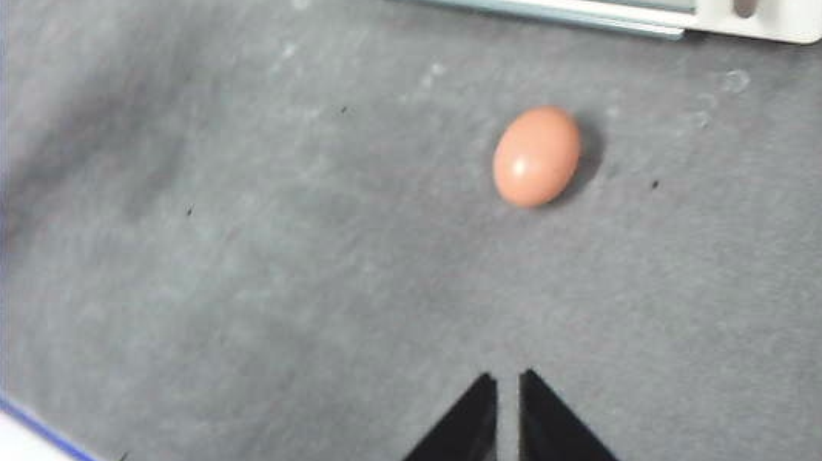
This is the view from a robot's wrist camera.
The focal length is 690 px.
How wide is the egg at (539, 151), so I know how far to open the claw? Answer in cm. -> Roughly 4.5 cm.
